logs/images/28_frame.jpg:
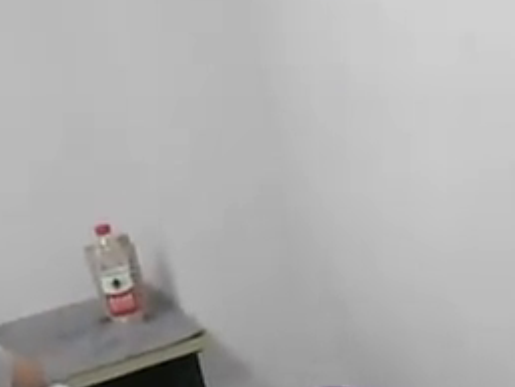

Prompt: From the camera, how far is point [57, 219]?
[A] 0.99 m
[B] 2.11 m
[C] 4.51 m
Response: [B] 2.11 m

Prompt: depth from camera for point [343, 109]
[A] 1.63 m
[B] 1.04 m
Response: [A] 1.63 m

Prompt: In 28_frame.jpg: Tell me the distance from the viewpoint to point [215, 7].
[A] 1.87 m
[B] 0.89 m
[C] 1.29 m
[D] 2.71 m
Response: [A] 1.87 m

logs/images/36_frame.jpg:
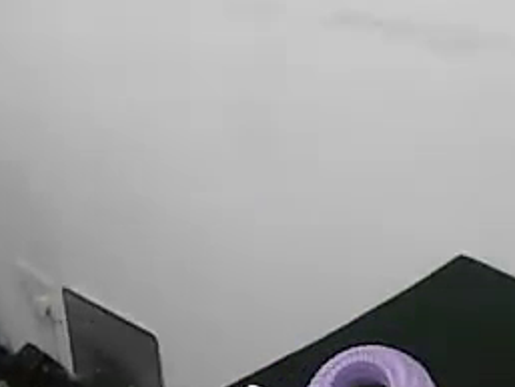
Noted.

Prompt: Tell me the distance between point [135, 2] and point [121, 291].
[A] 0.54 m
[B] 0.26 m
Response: [A] 0.54 m

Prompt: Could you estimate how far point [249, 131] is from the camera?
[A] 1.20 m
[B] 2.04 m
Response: [A] 1.20 m

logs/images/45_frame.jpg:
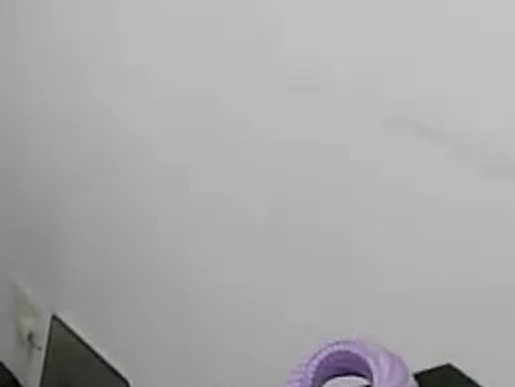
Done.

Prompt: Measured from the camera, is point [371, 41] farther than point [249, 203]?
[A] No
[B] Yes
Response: [A] No

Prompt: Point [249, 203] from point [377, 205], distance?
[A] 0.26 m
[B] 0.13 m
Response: [A] 0.26 m

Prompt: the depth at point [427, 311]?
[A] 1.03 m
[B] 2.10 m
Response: [A] 1.03 m

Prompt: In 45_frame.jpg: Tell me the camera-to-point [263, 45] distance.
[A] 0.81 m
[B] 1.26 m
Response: [B] 1.26 m

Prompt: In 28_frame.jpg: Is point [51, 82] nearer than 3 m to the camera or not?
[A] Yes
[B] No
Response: [A] Yes

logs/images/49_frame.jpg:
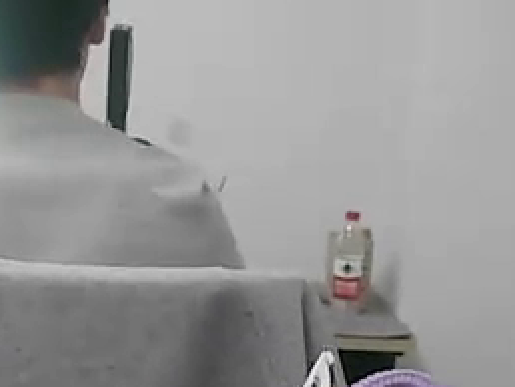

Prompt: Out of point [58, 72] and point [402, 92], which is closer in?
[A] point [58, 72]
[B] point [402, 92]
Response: [A] point [58, 72]

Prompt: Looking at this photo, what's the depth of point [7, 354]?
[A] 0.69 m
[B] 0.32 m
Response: [A] 0.69 m

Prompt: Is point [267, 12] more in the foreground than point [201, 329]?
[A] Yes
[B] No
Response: [B] No

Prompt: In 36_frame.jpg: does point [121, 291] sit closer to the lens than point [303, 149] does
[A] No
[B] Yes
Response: [A] No

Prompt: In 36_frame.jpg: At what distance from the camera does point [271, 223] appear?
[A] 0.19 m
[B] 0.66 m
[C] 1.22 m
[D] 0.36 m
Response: [C] 1.22 m

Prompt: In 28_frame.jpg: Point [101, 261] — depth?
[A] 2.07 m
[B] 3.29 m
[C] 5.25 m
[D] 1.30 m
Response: [A] 2.07 m

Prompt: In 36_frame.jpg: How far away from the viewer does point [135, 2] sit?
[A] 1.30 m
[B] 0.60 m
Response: [A] 1.30 m

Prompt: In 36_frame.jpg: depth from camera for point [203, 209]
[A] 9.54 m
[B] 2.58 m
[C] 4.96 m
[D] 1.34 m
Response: [D] 1.34 m

